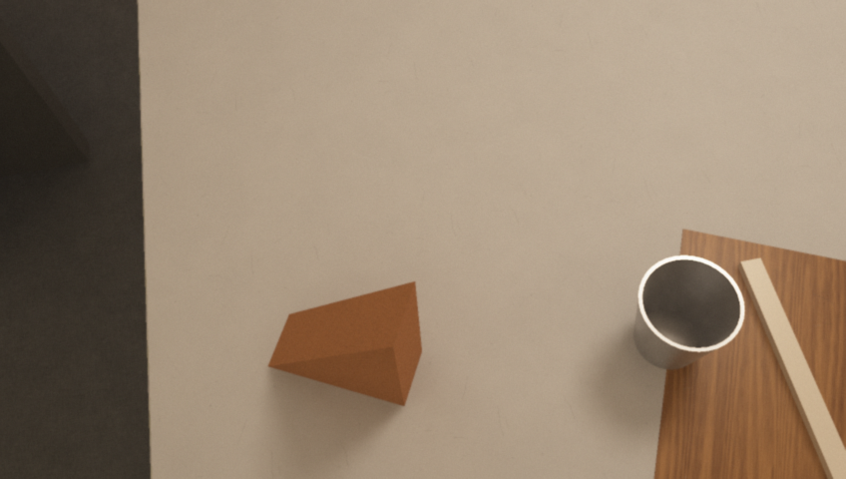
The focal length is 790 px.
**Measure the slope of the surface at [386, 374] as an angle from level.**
90 degrees

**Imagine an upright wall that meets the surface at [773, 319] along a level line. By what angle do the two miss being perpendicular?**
0 degrees

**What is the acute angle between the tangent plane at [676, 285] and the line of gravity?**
9 degrees

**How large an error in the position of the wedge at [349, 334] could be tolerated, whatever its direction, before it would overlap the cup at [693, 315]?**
19 cm

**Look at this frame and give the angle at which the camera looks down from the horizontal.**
62 degrees

